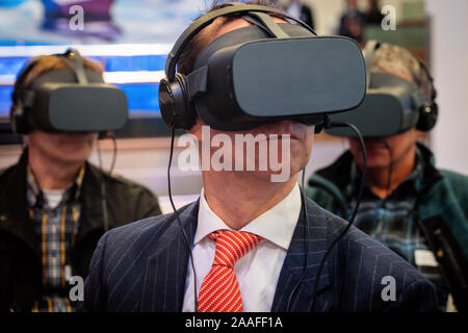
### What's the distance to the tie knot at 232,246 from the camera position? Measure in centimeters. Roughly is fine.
112 centimeters

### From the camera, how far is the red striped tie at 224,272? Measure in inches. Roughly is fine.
44 inches

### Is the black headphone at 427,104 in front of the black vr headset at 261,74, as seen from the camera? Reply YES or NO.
NO

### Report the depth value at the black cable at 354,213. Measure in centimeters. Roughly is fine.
109 centimeters

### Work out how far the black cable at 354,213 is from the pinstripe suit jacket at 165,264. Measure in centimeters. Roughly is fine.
28 centimeters

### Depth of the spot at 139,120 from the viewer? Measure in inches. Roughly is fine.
52 inches

